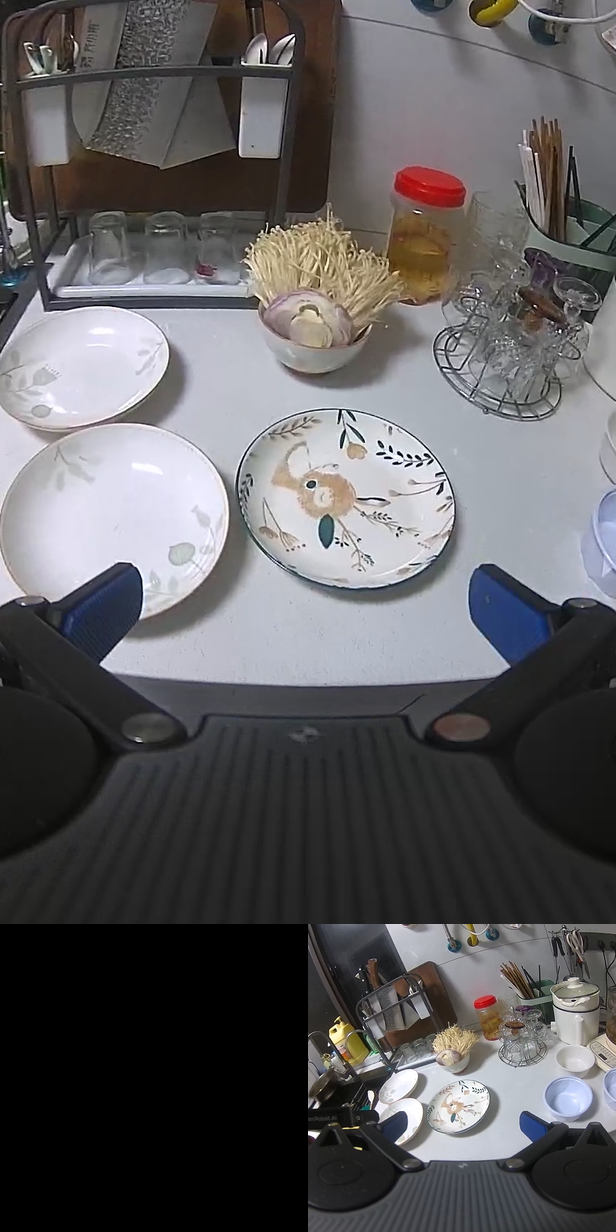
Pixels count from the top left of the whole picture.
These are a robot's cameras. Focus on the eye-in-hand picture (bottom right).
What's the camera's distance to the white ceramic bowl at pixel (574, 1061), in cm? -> Maybe 45.3 cm.
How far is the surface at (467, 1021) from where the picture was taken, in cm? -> Close to 77.0 cm.
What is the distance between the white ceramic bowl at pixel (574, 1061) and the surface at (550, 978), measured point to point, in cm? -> It's about 39.4 cm.
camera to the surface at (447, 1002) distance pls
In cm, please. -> 66.7 cm or so.
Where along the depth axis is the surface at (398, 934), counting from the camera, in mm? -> I'd say 512 mm.
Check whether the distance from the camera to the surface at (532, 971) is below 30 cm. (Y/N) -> N
